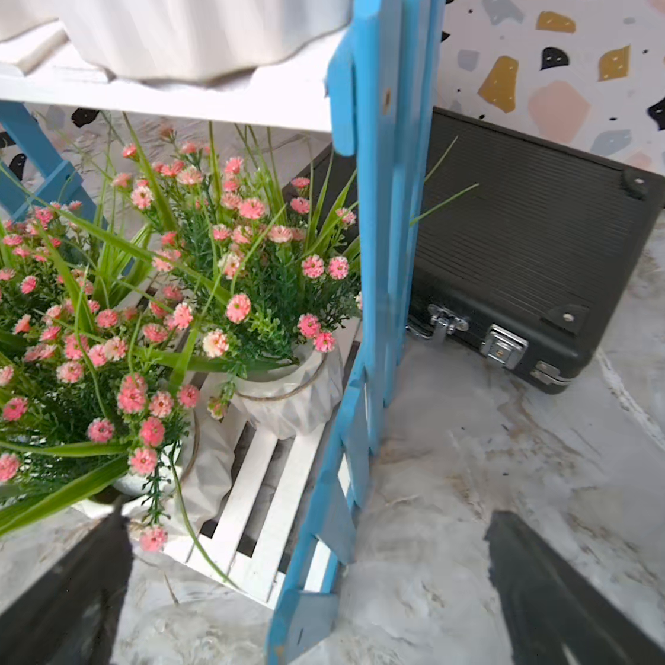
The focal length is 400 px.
The left/right displacement of the black briefcase relative to the tool tip is 6.9 in to the right.
Moving straight along its axis, the tool tip reaches the level of the black briefcase after 9.6 in.
